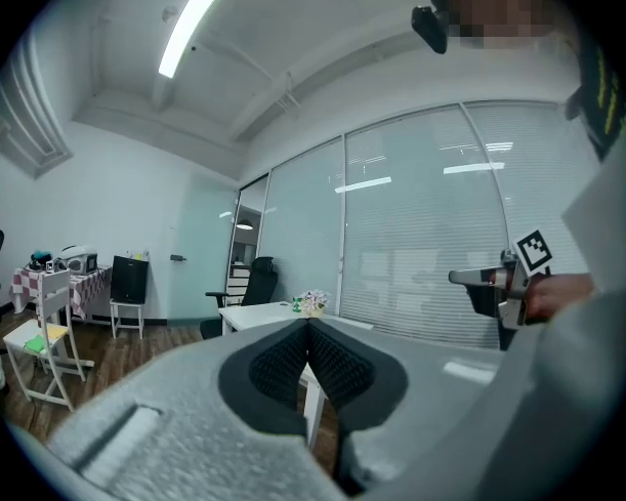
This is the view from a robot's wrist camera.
Q: Looking at this photo, would you say the spot at <198, 120> is nearer to the camera than the spot at <391, 270>? Answer yes or no.
A: no
Q: nearer the camera? the spot at <194, 164> or the spot at <341, 208>
A: the spot at <341, 208>
Q: Give me the depth of the spot at <377, 235>.
A: 3.4 feet
Q: The spot at <350, 189> and the spot at <422, 261>: which of them is farther from the lens?
A: the spot at <350, 189>
